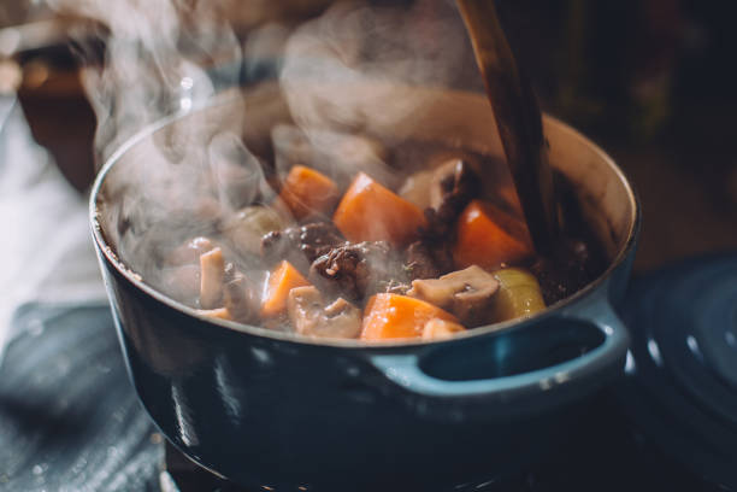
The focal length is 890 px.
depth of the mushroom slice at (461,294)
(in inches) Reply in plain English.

Estimated at 16.6 inches.

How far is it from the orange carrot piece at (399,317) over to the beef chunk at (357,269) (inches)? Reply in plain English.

~2.1 inches

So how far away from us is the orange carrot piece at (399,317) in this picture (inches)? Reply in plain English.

Roughly 16.0 inches.

